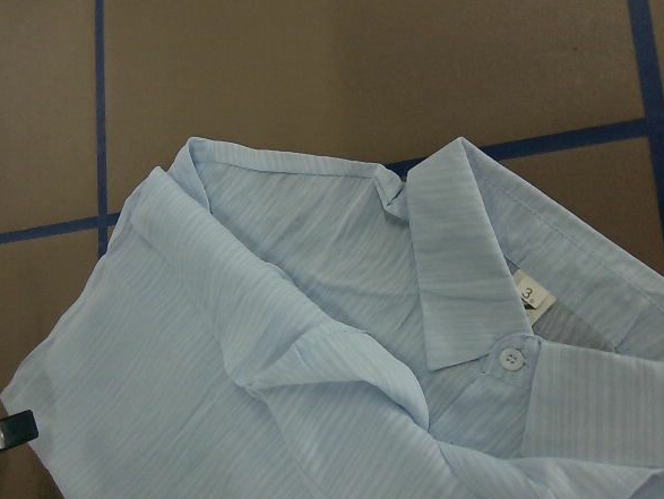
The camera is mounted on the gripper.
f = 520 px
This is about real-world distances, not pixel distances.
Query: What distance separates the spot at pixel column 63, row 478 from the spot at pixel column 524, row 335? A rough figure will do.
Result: About 36 cm.
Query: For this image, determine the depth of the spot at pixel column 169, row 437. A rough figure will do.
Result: About 37 cm.
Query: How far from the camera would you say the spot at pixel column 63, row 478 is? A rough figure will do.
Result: About 41 cm.
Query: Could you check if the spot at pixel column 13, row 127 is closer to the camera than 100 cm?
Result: Yes.
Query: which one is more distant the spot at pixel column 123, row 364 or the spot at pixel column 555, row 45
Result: The spot at pixel column 123, row 364.
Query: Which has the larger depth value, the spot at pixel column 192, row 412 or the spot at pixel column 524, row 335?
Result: The spot at pixel column 192, row 412.
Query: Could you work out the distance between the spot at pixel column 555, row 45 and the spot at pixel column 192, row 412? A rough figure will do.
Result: About 33 cm.
